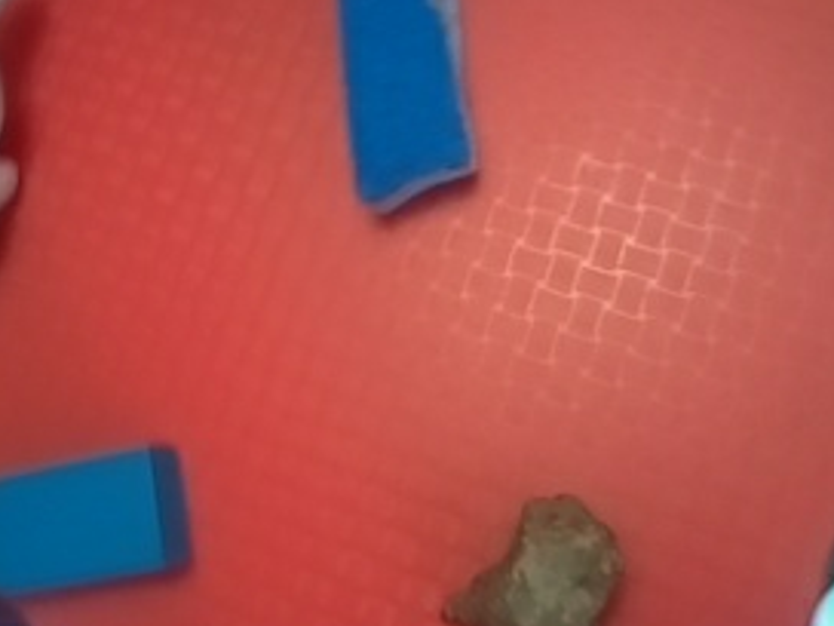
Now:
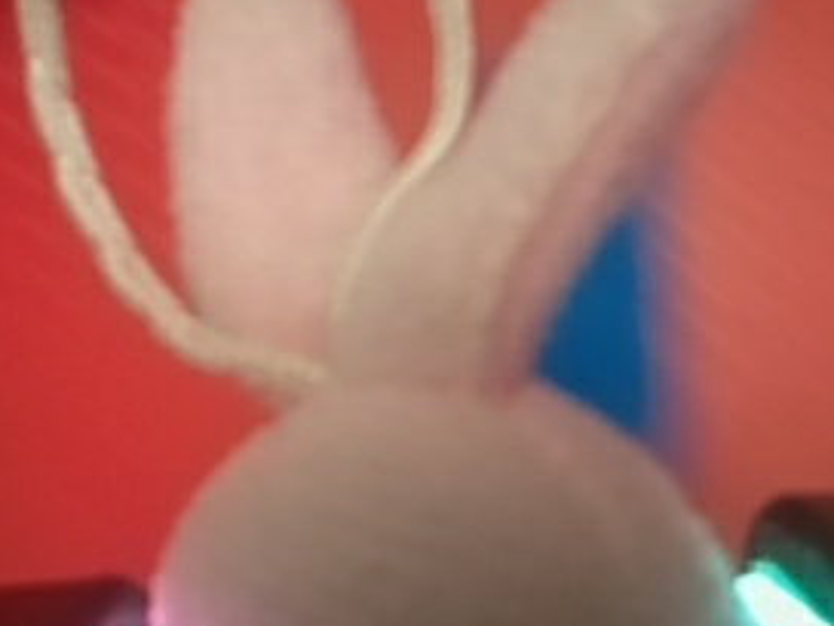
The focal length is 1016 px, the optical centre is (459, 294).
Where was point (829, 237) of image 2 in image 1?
[569, 45]
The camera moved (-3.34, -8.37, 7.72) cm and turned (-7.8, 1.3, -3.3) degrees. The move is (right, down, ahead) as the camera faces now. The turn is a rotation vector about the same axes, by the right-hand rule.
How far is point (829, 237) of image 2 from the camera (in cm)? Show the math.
In image 1: (569, 45)
Lens distortion: small
With the camera's turn undone = (569, 45) rotated by (7.8, -1.3, 3.3) degrees = (569, -100)
Shift in y = -100 - 237 = -337 px
Pixels from centre = -100 - 294 = -394 px
Depth = (focal length × move down - pixels from centre × move ahead) / shift = (1016 × (-8.37) - (-394) × 7.72) / (-337) = (-8503.92 - (-3041.68)) / (-337) = -5462.24 / (-337) = 16.2 cm
